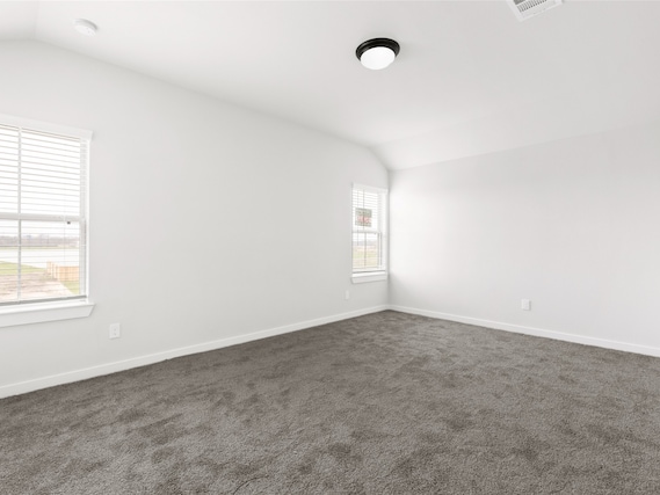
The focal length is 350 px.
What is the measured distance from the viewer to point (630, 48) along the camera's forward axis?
2.65m

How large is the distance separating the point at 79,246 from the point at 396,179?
4.41 m

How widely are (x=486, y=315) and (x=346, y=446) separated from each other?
11.3ft

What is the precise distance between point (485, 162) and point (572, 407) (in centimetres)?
321

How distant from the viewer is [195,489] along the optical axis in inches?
62.4

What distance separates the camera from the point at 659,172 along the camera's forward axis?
3.57m

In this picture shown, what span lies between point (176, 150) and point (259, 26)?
4.79 feet

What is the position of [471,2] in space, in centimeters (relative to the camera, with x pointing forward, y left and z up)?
(219, -87, 152)

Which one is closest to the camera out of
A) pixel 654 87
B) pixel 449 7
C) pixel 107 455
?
pixel 107 455

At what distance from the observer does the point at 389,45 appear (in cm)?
257

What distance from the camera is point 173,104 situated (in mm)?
3291

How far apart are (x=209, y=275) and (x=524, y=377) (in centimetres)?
306

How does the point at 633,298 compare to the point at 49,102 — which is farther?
the point at 633,298

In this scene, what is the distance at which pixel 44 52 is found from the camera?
8.55 ft

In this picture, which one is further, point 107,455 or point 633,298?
point 633,298

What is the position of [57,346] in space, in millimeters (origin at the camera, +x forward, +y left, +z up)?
(2669, 2139, -773)

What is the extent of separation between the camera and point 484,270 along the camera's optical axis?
4735 mm

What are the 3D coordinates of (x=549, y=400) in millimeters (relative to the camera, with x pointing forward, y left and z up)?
(2547, -1570, -1099)

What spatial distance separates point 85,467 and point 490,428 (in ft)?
7.38

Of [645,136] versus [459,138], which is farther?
[459,138]

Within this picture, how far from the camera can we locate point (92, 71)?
9.27ft

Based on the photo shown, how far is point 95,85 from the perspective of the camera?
2.84 metres

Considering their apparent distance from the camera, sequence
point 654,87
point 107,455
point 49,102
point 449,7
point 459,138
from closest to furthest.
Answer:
point 107,455, point 449,7, point 49,102, point 654,87, point 459,138
